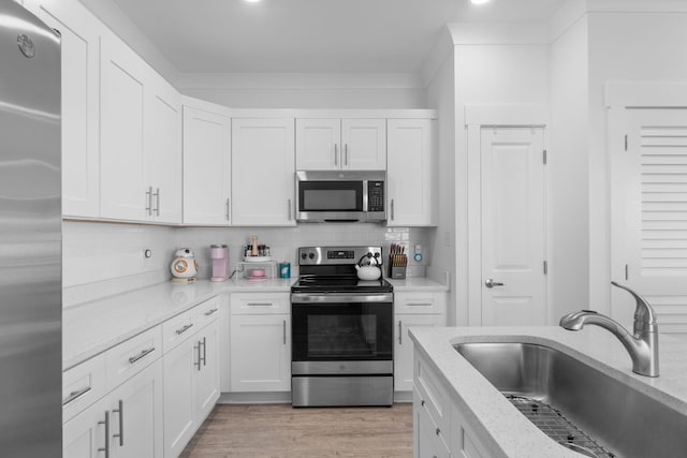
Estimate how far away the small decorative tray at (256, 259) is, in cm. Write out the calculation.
Endpoints: (243, 259), (271, 259)
Actual size: about 23.4 cm
Size in the image = 271 - 243 = 28 px
Focal length: about 420 px
Depth = focal length * actual size / size in the image = 420 * 23.4 / 28 = 351.0 cm
